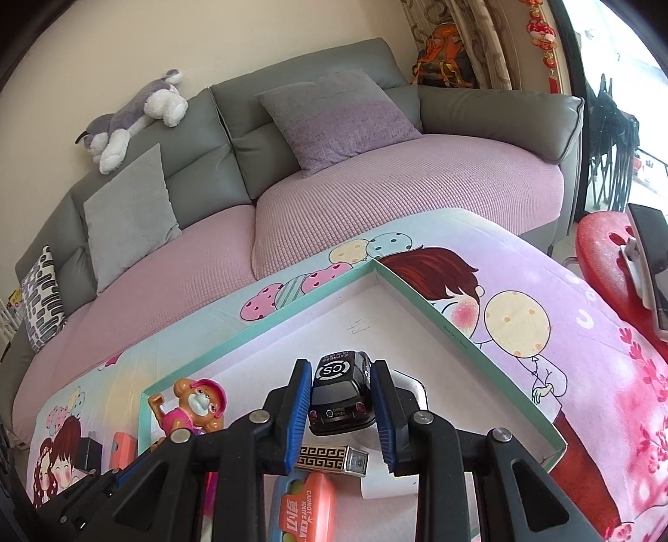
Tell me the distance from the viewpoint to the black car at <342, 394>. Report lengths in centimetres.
Roughly 10.1 centimetres
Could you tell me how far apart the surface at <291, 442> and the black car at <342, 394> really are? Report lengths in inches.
Roughly 1.5 inches
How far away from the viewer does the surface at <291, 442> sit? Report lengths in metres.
Roughly 0.066 metres
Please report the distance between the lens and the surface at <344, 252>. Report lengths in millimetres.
Roughly 339 millimetres
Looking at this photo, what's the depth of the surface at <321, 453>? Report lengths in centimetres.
Roughly 11.5 centimetres
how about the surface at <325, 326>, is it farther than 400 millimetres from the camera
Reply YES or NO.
NO
